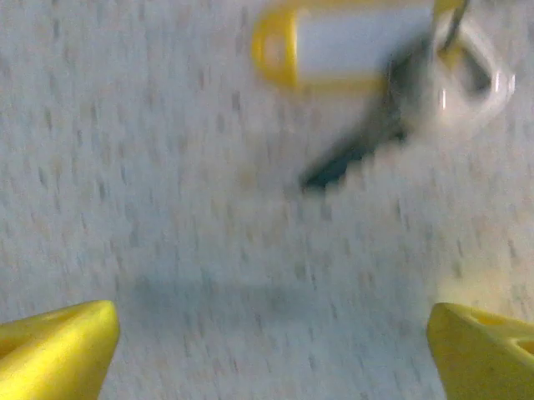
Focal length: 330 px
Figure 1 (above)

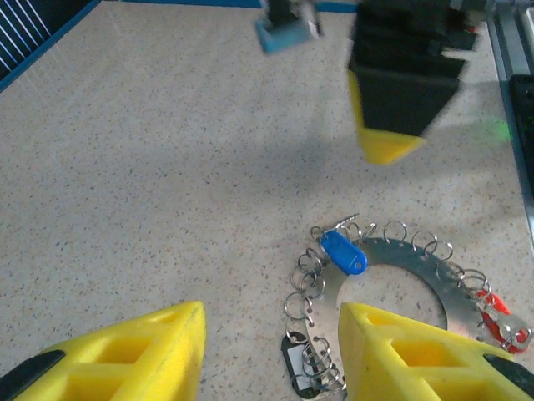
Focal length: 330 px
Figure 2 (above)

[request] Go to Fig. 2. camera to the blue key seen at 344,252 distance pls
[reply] Somewhere near 28.5 cm.
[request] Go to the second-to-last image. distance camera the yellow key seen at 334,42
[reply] Roughly 7.7 cm from the viewpoint.
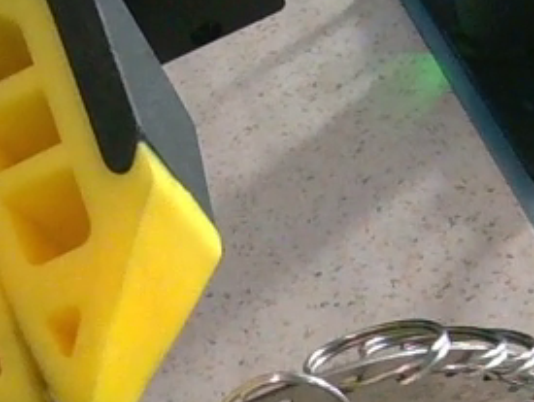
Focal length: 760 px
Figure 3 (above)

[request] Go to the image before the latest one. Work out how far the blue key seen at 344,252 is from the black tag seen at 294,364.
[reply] Just about 10.0 cm.
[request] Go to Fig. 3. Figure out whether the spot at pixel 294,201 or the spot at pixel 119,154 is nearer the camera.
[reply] The spot at pixel 119,154.
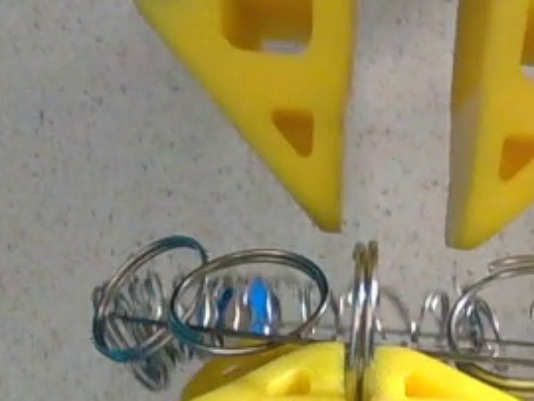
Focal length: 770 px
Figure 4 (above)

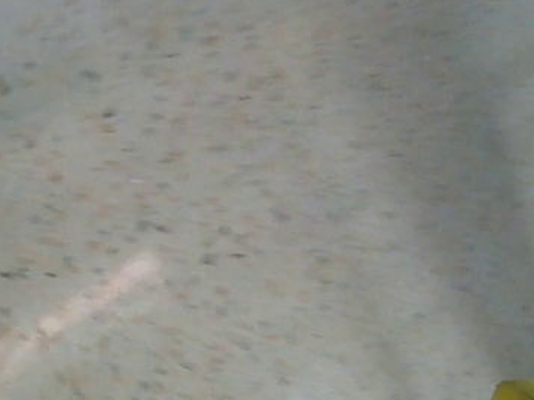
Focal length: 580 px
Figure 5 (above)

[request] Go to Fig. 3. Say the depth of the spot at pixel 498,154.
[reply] I'd estimate 39.6 cm.
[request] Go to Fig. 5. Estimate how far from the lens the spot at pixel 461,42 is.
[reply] About 25.7 cm.
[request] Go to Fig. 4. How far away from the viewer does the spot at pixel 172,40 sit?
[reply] It's 8.9 cm away.
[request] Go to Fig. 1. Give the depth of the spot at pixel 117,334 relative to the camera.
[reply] 9.5 cm, roughly.
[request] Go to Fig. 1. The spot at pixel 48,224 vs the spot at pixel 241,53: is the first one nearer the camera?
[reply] No.
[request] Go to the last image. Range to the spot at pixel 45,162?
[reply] Around 13.2 cm.
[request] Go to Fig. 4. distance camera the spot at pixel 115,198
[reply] Somewhere near 45.1 cm.
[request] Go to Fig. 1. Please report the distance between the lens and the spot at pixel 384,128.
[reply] Roughly 8.0 cm from the viewpoint.
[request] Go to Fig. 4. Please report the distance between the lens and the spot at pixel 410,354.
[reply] The camera is 8.9 cm from the spot at pixel 410,354.
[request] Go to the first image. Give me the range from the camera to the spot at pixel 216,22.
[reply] About 8.2 cm.
